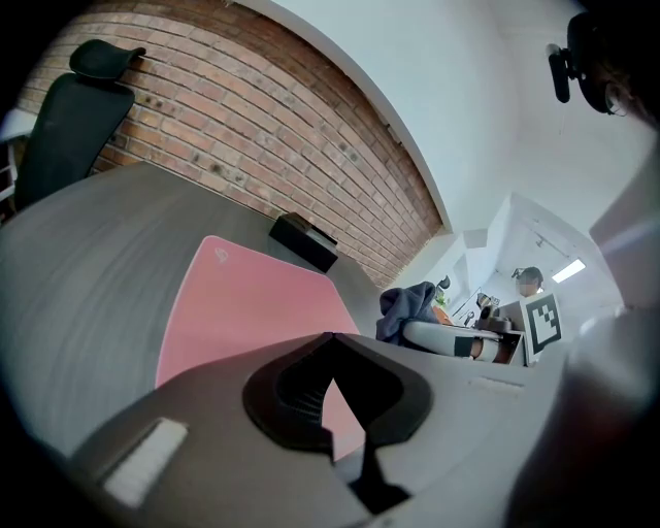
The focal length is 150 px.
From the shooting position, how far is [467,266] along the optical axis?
2.119 metres

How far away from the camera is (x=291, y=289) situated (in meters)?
0.370

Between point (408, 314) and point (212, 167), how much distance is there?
0.733 m

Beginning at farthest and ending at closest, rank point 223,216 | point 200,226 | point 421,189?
point 421,189 > point 223,216 > point 200,226

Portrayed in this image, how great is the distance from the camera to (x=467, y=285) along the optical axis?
252.9 cm

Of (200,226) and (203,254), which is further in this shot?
(200,226)

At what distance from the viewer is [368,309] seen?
0.554 m

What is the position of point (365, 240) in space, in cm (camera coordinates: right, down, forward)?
(21.4, -13.4, 98.0)

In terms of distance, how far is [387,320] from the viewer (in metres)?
0.161

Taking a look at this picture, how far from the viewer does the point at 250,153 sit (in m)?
0.476

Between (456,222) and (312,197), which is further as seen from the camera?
(456,222)

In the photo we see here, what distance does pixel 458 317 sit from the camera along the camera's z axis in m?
3.160

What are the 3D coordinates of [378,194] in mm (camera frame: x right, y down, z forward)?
(261, -376, 809)

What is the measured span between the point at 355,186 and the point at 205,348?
0.808 metres

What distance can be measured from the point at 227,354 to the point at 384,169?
3.041 ft

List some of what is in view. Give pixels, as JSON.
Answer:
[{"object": "black office chair", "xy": [72, 103]}]

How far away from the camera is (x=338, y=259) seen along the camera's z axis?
0.821 m

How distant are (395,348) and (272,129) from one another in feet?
2.333
